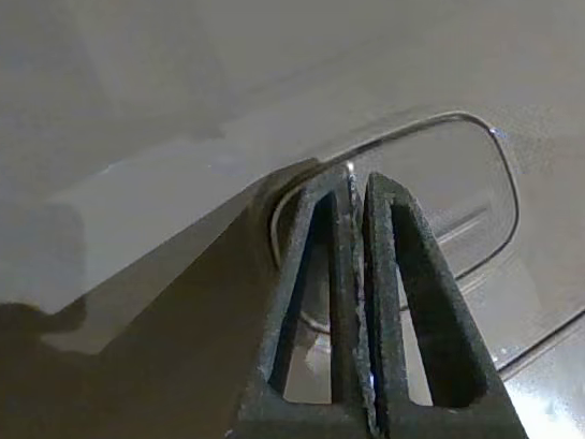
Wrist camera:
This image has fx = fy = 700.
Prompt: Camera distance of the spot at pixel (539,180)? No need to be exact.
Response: 16 cm, roughly.

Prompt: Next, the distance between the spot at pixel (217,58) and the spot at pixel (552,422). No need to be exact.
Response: About 11 cm, straight-line.

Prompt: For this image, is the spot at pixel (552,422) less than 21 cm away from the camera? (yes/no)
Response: yes

